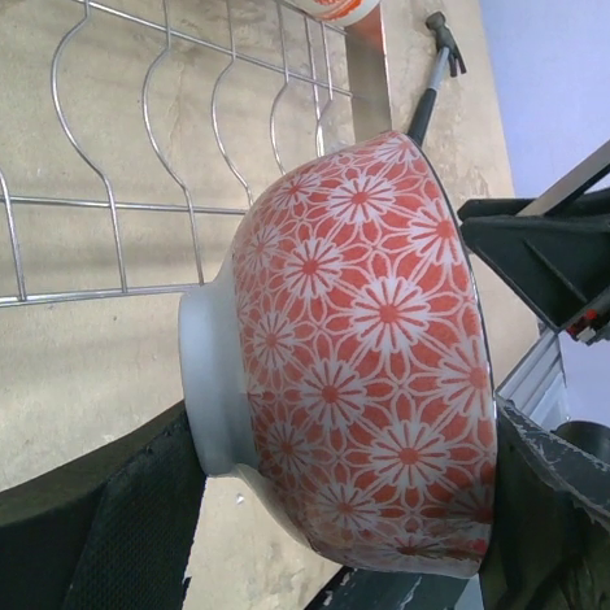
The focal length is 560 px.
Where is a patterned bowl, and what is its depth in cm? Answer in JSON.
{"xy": [335, 366], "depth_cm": 9.8}
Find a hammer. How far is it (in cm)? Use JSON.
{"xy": [451, 61], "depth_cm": 58.2}
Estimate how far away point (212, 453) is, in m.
0.12
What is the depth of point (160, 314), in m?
0.29
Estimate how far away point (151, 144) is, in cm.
29.3
